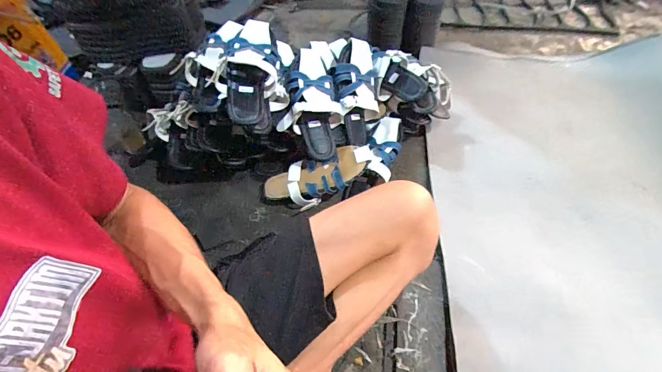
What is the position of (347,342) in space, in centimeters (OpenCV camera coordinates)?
(2.3, 21.7, 46.4)

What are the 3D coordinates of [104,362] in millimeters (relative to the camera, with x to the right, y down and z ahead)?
(-202, 158, 300)

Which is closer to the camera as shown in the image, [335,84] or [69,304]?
[69,304]

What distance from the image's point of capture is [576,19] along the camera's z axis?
1.034 meters

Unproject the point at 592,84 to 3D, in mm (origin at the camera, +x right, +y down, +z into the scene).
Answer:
(688, -266, 885)

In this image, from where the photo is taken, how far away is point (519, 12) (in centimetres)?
104.2

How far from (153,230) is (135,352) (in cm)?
11.9

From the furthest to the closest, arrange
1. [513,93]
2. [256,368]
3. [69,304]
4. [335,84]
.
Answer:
[513,93]
[335,84]
[69,304]
[256,368]

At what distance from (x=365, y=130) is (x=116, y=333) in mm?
612

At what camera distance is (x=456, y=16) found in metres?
1.084

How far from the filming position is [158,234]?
35.9 centimetres

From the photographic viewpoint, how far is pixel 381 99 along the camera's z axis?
0.771m

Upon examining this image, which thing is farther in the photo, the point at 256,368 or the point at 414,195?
the point at 414,195

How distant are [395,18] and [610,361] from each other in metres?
0.894

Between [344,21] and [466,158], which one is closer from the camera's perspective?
[466,158]

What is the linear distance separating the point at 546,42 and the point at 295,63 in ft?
2.589

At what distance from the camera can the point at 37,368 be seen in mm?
235

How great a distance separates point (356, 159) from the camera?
699 mm

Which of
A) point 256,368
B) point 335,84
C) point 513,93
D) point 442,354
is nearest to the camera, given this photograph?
point 256,368

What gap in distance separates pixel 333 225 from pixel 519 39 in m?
0.895

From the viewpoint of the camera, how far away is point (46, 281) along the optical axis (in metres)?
0.239

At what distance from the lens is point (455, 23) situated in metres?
1.055

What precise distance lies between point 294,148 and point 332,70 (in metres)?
0.186
